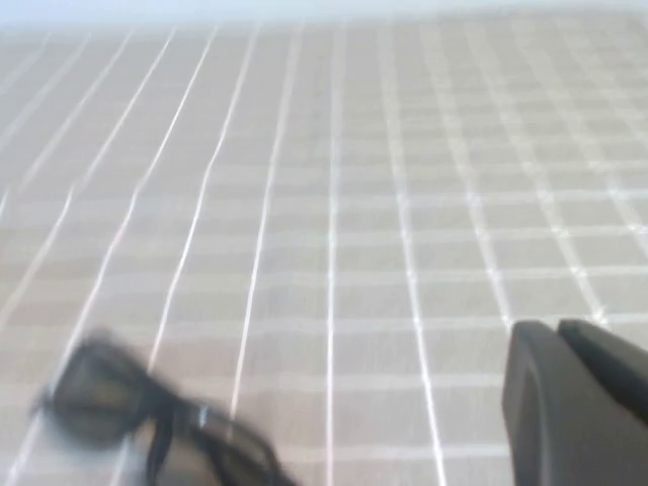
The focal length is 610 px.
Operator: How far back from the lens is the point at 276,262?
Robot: 39.0cm
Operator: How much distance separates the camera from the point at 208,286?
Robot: 37.7cm
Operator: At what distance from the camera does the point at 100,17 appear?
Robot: 77.2cm
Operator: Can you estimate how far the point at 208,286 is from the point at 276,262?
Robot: 4.6cm
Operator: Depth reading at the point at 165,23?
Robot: 77.0cm
